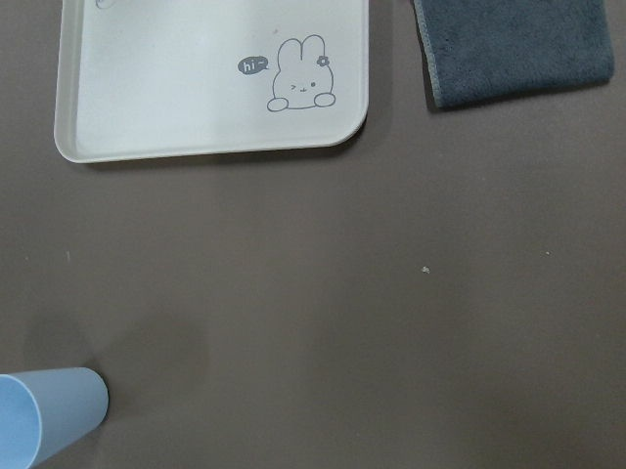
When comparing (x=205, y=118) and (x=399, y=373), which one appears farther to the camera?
(x=205, y=118)

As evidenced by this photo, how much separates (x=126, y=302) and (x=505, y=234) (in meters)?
0.326

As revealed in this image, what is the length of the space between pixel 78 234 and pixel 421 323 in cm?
32.7

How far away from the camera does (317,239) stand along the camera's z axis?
0.365 meters

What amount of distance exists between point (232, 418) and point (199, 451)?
0.042 meters

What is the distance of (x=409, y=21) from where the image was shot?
1.179 feet

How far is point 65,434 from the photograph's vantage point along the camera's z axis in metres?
0.350

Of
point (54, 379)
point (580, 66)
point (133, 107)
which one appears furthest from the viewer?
point (133, 107)

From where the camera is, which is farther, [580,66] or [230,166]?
[230,166]

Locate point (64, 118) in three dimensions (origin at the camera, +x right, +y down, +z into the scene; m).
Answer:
(-0.245, -0.112, 0.442)

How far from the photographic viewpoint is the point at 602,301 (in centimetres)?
30.4

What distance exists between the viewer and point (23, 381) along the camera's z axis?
0.338m

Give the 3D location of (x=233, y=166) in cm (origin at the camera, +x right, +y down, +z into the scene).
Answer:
(-7.0, -5.8, 39.3)

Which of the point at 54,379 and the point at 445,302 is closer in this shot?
the point at 445,302

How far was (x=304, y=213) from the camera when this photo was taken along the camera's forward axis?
370mm

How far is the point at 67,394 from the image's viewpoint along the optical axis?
0.360m

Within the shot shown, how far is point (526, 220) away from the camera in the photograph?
0.322 meters

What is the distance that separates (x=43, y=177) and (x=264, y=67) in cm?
25.2

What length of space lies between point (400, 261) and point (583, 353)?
136 millimetres

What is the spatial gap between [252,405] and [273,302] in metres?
0.086

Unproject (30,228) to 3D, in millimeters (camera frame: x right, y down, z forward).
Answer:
(-284, -5, 451)

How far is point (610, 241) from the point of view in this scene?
12.03 inches

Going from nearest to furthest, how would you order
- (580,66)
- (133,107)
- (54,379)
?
1. (580,66)
2. (54,379)
3. (133,107)
